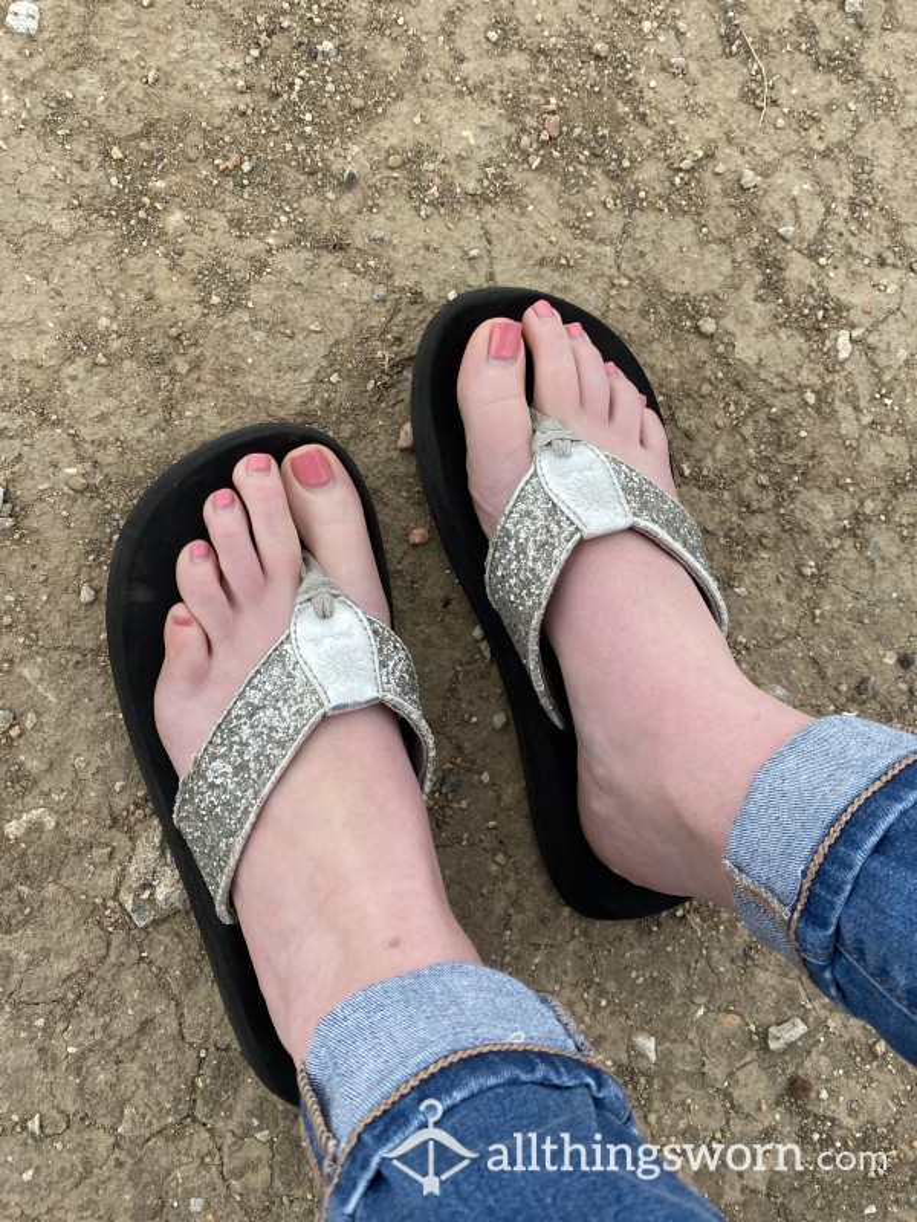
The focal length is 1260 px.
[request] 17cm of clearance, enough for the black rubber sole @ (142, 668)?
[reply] yes
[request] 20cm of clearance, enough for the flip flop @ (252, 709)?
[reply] yes
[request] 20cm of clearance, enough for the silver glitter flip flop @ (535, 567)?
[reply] yes
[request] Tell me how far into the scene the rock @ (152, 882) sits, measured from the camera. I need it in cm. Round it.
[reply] Depth: 49cm.
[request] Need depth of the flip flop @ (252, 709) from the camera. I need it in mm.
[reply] The flip flop @ (252, 709) sits about 462mm away.
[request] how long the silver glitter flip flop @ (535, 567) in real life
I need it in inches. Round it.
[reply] It's about 10in long.
